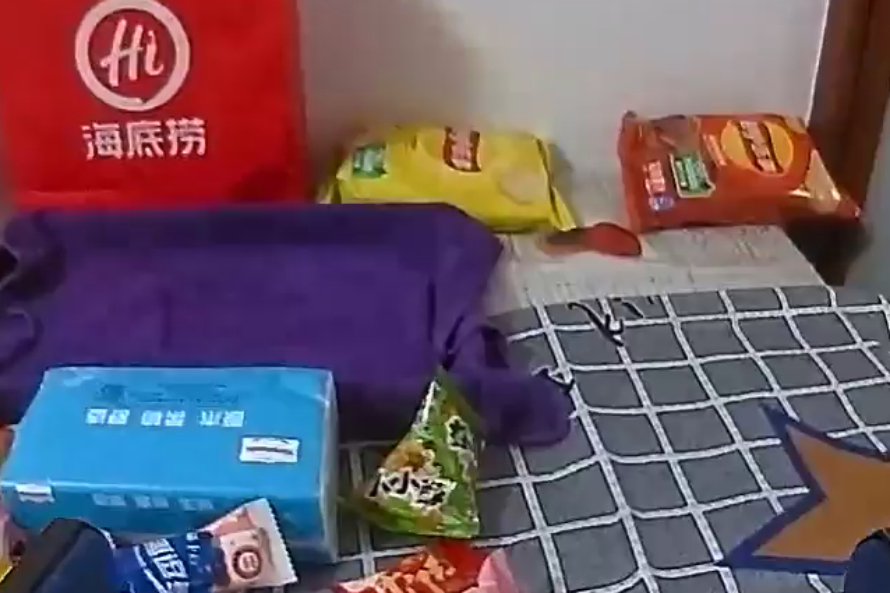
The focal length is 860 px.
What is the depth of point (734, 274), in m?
0.616
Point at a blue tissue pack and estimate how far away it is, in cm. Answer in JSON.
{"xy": [134, 451], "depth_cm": 36.2}
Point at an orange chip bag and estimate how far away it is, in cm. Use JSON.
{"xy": [685, 168], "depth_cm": 67.4}
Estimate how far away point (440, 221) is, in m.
0.602
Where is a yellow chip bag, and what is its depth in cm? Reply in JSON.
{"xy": [500, 180], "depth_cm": 65.0}
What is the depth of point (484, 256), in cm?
57.7
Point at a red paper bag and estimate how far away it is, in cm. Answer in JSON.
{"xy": [134, 3], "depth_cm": 52.1}
